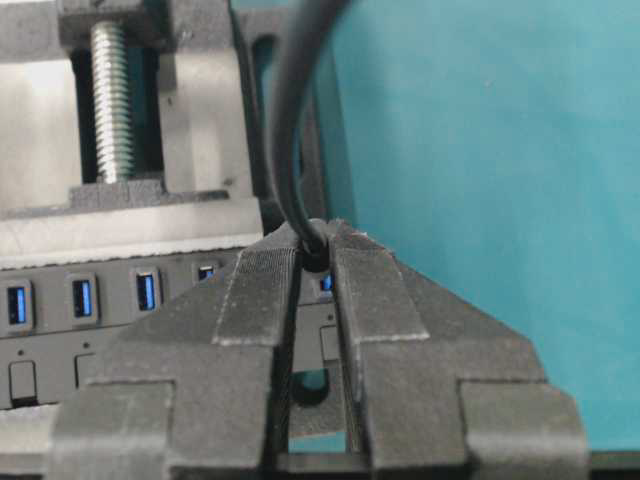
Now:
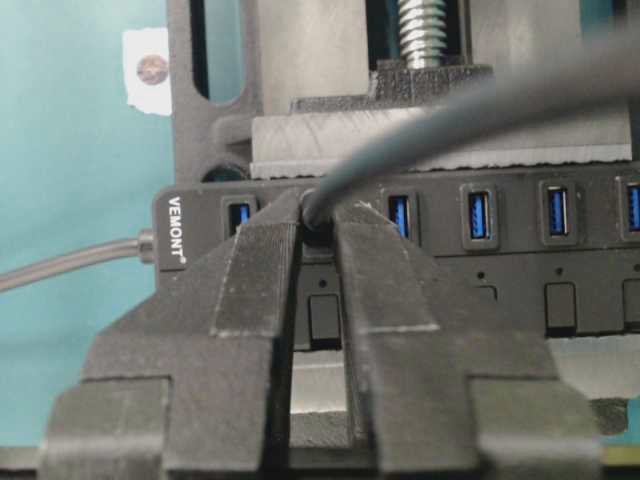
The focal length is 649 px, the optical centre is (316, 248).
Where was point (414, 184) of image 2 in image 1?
[94, 270]
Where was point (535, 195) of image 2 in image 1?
[190, 274]
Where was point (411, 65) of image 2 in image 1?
[105, 180]
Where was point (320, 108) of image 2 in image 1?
[23, 216]
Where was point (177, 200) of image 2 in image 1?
out of view
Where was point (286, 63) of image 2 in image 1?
[15, 182]
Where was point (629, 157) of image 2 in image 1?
[262, 242]
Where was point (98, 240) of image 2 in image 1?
out of view
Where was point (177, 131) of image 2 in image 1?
out of view
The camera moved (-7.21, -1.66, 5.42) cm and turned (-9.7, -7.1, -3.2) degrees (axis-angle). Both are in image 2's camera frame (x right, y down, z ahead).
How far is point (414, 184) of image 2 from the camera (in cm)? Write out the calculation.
In image 1: (94, 270)
Lens distortion: small
Without the rotation = (94, 270) rotated by (9.7, 7.1, 3.2) degrees = (181, 151)
Parallax in x = 181 − 414 = -233 px
Pixels from centre = 181 − 316 = -135 px
Depth = (focal length × move right − pixels from centre × move ahead) ÷ parallax = (649 × (-7.21) − (-135) × 5.42) ÷ (-233) = (-4679.29 − (-731.7)) ÷ (-233) = -3947.59 ÷ (-233) = 16.9 cm
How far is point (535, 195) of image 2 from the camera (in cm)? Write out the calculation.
In image 1: (190, 274)
Lens distortion: small
Without the rotation = (190, 274) rotated by (9.7, 7.1, 3.2) degrees = (273, 159)
Parallax in x = 273 − 535 = -262 px
Pixels from centre = 273 − 316 = -43 px
Depth = (focal length × move right − pixels from centre × move ahead) ÷ parallax = (649 × (-7.21) − (-43) × 5.42) ÷ (-262) = (-4679.29 − (-233.06)) ÷ (-262) = -4446.23 ÷ (-262) = 17.0 cm
